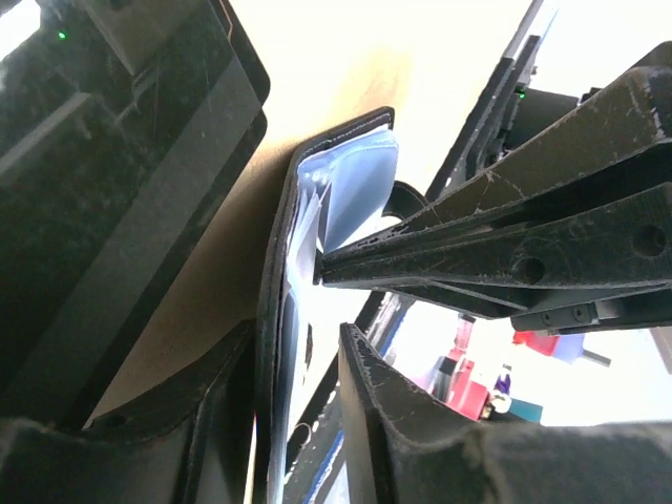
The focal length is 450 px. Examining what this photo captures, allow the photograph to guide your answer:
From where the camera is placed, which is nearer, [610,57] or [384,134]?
[384,134]

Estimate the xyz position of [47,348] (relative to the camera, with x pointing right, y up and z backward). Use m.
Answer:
(-0.042, -0.014, -0.063)

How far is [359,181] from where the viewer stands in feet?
0.588

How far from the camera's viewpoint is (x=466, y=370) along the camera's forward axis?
1063mm

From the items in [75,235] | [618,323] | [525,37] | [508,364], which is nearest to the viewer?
[75,235]

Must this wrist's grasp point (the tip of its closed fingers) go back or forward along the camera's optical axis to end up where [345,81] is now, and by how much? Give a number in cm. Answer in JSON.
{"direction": "forward", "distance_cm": 1.9}

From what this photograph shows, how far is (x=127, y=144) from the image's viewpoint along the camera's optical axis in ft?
0.209

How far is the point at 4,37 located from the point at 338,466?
0.366 meters

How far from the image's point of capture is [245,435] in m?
0.113

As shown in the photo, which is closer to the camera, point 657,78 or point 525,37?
point 657,78

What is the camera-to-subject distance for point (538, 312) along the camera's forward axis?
17.0cm

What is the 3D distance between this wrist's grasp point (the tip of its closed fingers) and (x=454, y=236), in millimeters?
60

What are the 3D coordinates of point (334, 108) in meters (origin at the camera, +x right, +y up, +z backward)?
(-0.001, 0.053, -0.166)

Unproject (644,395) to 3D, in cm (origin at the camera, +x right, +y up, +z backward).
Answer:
(181.3, -84.4, -267.8)

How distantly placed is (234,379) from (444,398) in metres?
0.878

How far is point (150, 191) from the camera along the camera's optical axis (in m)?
0.070

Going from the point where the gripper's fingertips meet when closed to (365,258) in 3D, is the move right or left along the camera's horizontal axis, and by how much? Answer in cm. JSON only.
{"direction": "right", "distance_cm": 2.4}

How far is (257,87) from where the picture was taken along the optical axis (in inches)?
3.38

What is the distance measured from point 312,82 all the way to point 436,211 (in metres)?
0.059

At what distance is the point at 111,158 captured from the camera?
0.203 feet

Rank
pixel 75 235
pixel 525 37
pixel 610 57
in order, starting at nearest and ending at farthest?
1. pixel 75 235
2. pixel 525 37
3. pixel 610 57

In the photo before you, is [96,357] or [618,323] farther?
[618,323]

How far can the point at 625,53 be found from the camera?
65.1cm

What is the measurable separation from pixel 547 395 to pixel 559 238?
302.2cm

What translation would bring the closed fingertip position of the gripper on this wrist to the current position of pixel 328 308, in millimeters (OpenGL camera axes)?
(8, -3, -81)

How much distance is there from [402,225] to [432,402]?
87mm
